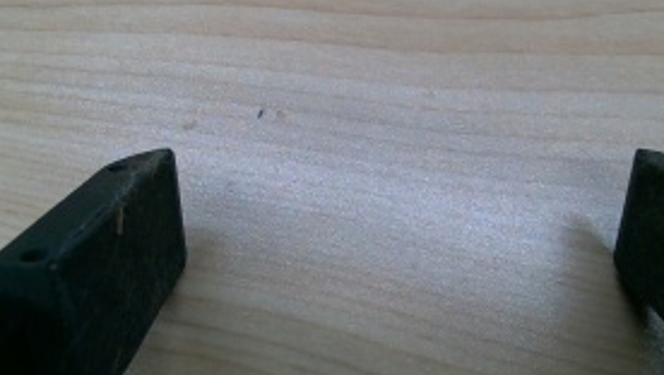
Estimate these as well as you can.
What's the depth to the point at column 383, row 68 (inches)?
Answer: approx. 4.6 inches
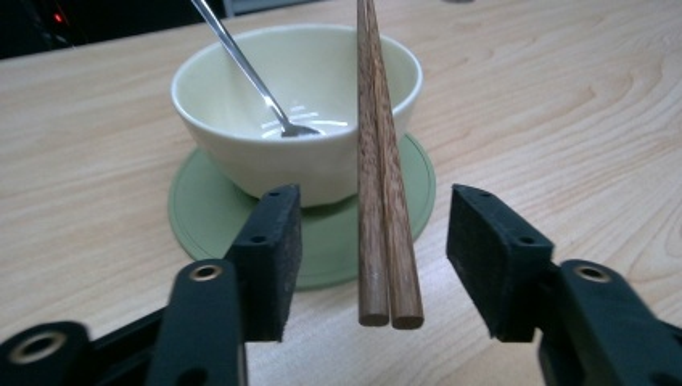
What's the depth to the point at column 301, row 50 (inches)?
Answer: approx. 8.6 inches
